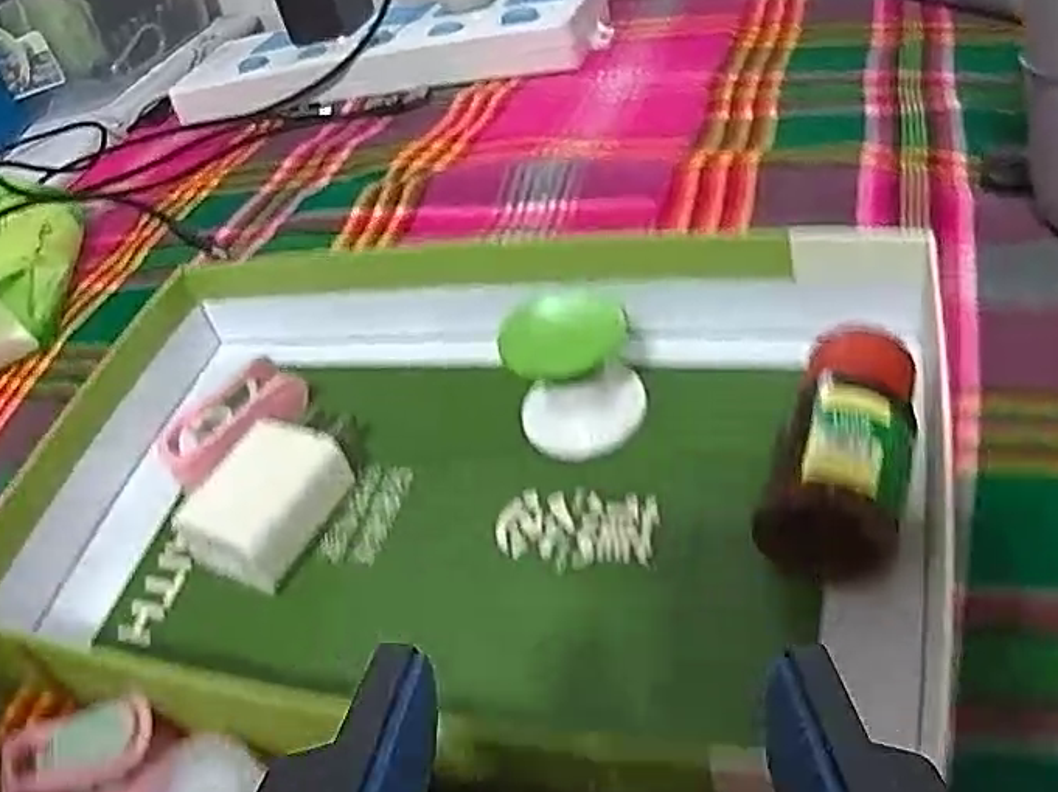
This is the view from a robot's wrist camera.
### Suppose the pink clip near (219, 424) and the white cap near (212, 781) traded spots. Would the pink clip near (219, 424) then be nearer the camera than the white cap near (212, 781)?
yes

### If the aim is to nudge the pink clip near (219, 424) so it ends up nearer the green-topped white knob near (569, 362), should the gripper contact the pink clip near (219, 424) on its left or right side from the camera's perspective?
left

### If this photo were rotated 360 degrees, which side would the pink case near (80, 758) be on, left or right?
left

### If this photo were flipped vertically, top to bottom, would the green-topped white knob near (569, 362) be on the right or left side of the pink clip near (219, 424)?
right

